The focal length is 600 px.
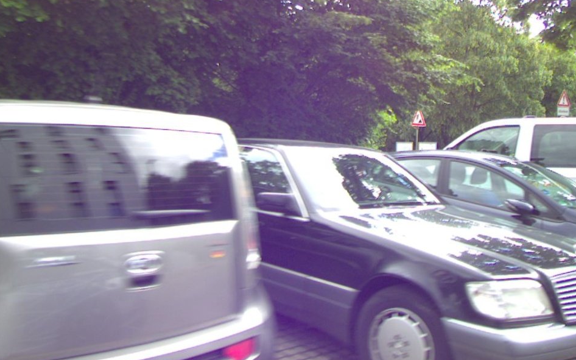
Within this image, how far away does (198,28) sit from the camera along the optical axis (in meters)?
11.3

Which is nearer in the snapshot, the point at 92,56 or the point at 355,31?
the point at 92,56

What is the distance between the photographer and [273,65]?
1260 cm

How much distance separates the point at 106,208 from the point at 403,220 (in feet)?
6.76

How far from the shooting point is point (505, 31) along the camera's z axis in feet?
146

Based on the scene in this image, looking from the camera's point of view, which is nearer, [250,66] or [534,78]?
[250,66]

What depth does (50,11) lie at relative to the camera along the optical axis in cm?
867

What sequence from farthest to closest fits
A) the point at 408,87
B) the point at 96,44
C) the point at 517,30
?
the point at 517,30 → the point at 408,87 → the point at 96,44

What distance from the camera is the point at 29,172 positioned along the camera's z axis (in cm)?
215

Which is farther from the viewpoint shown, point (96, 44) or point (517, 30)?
point (517, 30)

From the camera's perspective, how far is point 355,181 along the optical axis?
6.01 meters

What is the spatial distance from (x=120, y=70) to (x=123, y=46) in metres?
0.56

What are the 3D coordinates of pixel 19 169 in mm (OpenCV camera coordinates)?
(-947, -34, 2109)

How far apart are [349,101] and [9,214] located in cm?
1422

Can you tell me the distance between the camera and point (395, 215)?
4320 mm

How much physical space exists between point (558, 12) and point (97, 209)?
464 inches

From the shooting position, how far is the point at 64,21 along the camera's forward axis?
29.3 ft

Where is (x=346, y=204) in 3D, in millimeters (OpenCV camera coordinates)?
(567, 226, 5928)

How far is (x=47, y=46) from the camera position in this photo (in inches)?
373

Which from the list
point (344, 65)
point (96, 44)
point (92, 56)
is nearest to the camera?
point (96, 44)

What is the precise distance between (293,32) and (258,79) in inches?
76.5

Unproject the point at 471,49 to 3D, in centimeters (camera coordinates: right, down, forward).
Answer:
(1318, -906, 4347)

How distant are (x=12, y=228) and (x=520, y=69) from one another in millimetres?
47194
